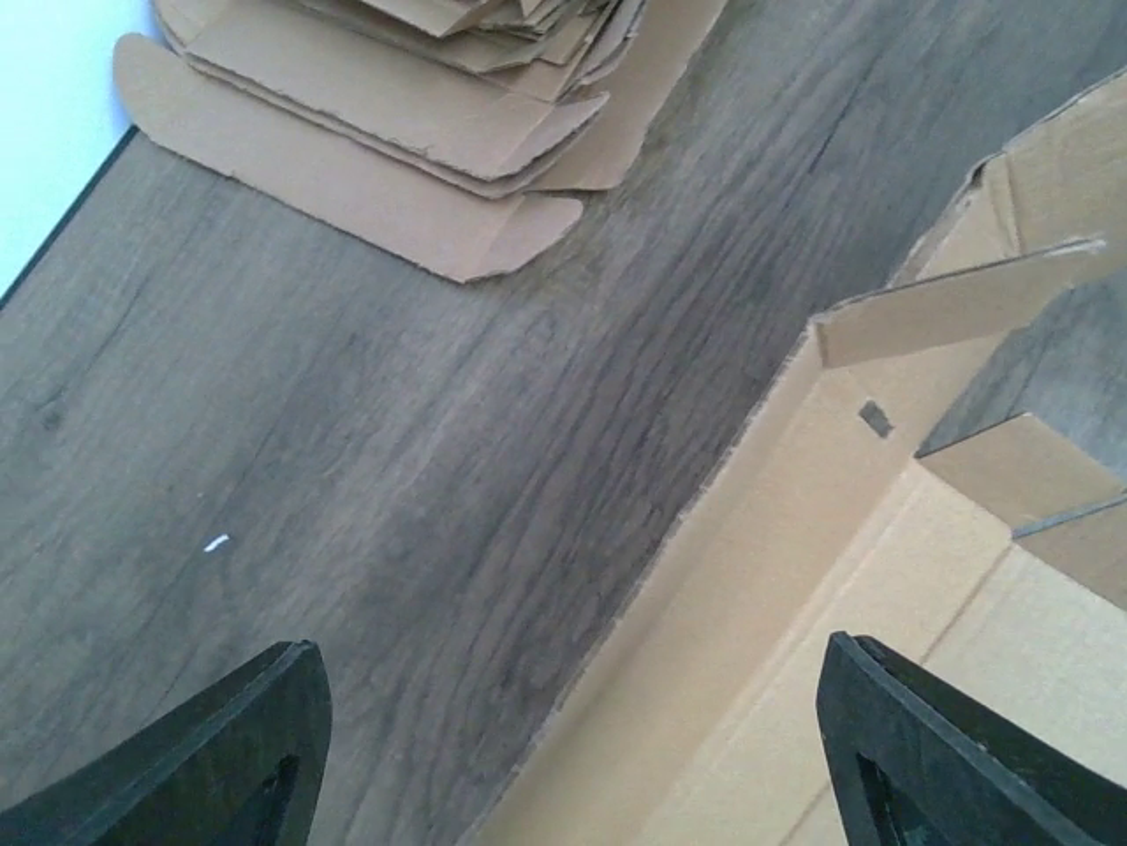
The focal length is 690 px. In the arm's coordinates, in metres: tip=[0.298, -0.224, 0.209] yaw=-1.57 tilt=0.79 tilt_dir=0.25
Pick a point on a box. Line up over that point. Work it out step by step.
Box: at (976, 554)
Going straight down, the gripper lands at: (695, 666)
Gap right in the picture ≈ 0.098 m
Gap up in the picture ≈ 0.034 m
Picture right, in the arm's axes = (cos(yaw), sin(yaw)) = (cos(-1.57), sin(-1.57)) = (0.001, -1.000)
Picture up, in the arm's axes = (-sin(yaw), cos(yaw)) = (1.000, 0.001)
Move = gap right × picture right + gap up × picture up = 0.098 × (0.001, -1.000) + 0.034 × (1.000, 0.001) = (0.034, -0.098) m
New position = tip + move = (0.298, -0.224) + (0.034, -0.098) = (0.332, -0.322) m
Distance to move = √(0.034² + (-0.098)²) = 0.104 m
Lined up before moving (within 0.02 m)? 0.104 ≥ 0.02, so no
